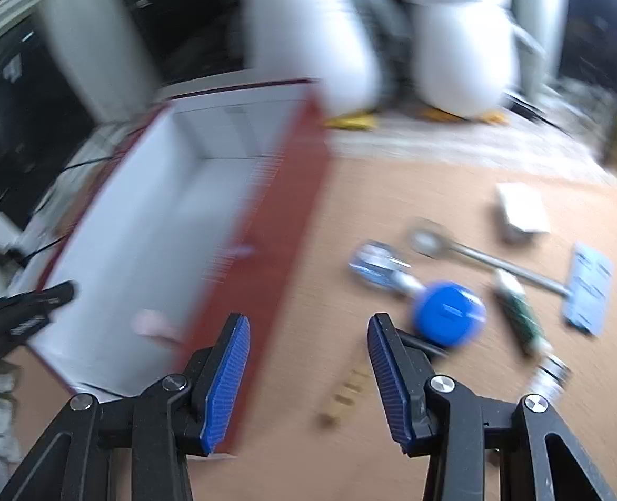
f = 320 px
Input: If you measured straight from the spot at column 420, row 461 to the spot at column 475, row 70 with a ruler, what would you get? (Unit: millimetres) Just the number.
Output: 363
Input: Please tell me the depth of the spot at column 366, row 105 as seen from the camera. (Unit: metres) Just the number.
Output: 0.357
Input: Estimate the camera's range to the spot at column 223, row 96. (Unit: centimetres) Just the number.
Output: 31.0
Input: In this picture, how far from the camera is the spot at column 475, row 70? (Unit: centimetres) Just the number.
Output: 27.3
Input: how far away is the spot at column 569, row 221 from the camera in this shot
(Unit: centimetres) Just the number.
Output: 24.0
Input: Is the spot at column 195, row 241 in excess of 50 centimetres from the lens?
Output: No.
